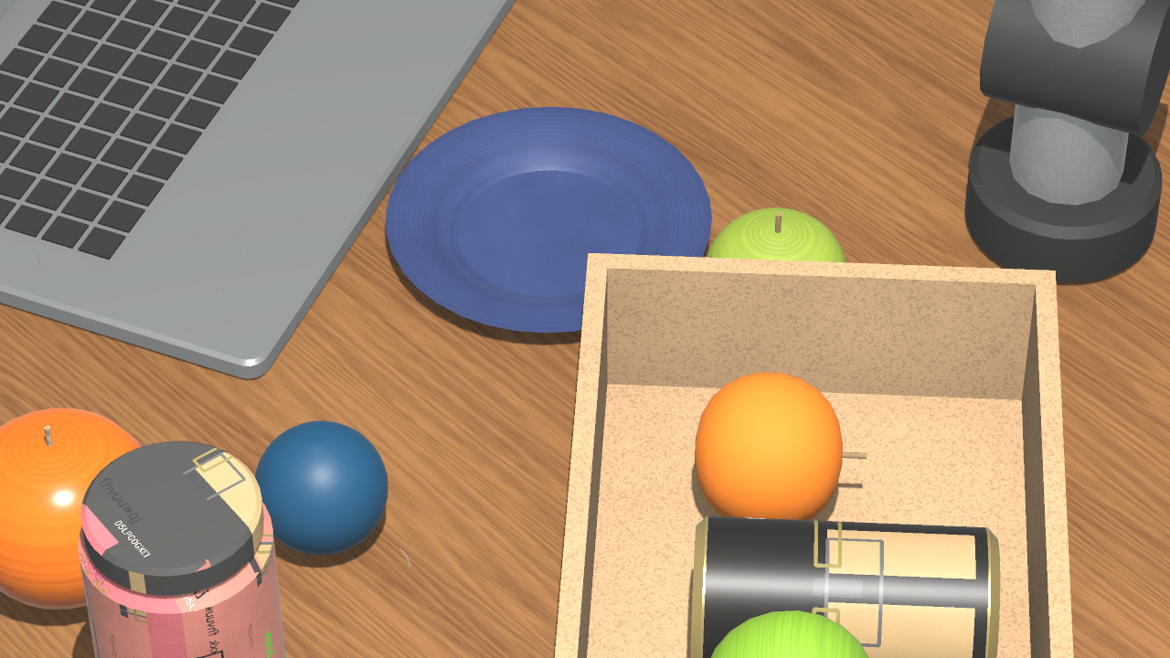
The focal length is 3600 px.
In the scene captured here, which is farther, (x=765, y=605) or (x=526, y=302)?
(x=526, y=302)

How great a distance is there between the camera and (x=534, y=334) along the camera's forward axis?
63.73 inches

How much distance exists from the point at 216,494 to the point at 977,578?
30.6 centimetres

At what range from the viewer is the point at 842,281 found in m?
1.539

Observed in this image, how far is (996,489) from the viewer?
154.8 cm

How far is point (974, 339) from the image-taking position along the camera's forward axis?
5.117 feet

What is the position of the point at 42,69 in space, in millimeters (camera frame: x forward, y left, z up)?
(1726, 260, 124)

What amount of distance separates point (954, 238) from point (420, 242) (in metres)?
0.246

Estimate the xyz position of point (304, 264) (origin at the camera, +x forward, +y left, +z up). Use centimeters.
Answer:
(163.4, 12.7, 2.9)

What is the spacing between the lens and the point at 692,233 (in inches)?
64.77

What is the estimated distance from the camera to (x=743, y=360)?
1578 mm

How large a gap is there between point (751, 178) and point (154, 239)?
0.918 feet

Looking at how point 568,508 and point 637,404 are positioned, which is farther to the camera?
point 637,404

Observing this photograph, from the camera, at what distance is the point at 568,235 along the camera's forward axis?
1.658 m

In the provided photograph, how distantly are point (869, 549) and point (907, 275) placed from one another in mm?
151

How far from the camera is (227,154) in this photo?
5.529ft

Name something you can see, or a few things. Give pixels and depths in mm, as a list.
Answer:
- ball [323,487]: 1488 mm
- plate [539,212]: 1669 mm

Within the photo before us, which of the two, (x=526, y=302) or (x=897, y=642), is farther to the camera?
(x=526, y=302)
